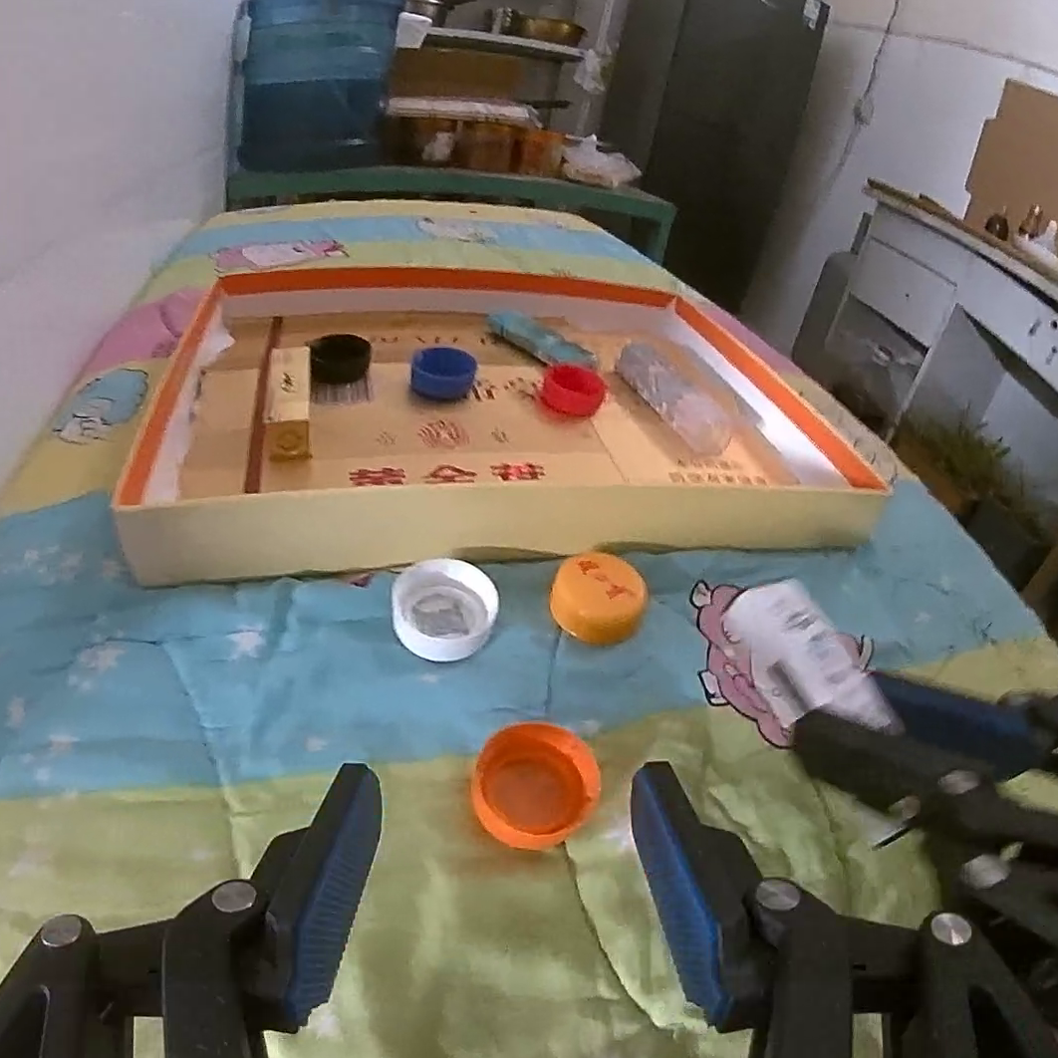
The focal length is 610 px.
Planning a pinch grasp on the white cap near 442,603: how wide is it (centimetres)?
3.0 centimetres
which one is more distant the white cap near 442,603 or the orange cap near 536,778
the white cap
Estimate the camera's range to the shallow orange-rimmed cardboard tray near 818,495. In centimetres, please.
21.5 centimetres
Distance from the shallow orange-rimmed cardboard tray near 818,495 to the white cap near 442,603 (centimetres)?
15.2 centimetres
